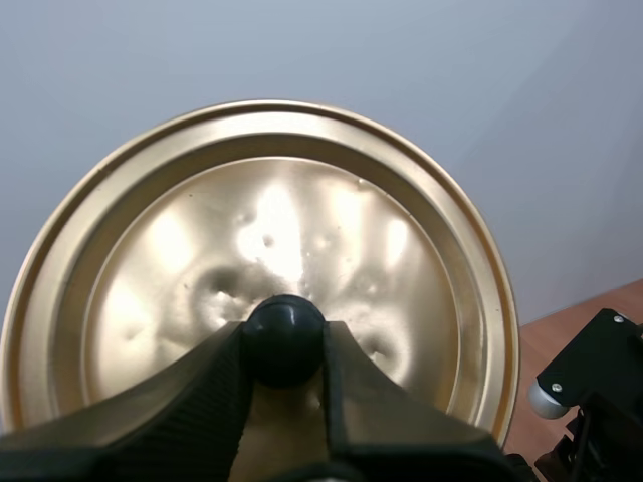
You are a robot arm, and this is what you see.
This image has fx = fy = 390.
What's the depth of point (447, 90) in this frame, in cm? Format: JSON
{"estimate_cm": 45.3}
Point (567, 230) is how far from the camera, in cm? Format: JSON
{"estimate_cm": 60.8}
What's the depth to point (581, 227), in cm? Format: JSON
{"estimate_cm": 61.5}
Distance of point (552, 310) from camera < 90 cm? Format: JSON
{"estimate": true}
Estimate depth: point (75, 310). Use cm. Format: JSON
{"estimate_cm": 13.6}
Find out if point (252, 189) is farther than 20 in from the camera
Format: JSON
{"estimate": false}
